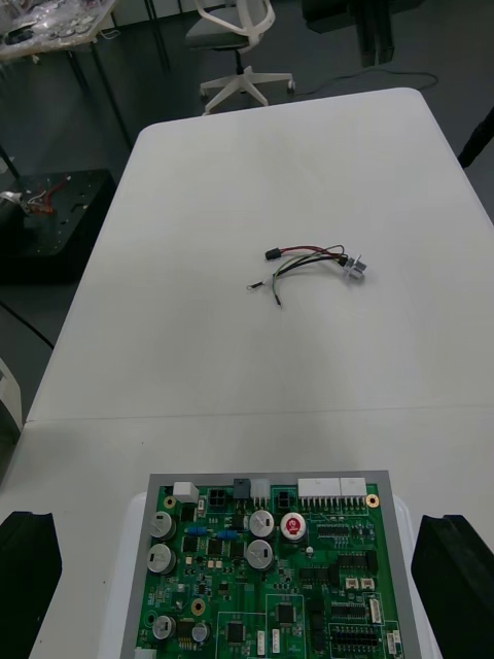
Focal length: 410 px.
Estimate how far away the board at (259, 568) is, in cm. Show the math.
Physical size ≈ 16.7 cm
Endpoints: (148, 568), (389, 568)
Size in pixels = 389 - 148 = 241 px
Depth = focal length * physical size / size in pixels = 410 * 16.7 / 241 = 28.4 cm
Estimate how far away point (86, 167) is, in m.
2.47
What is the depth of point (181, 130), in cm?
107.0
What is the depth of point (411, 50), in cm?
274.0
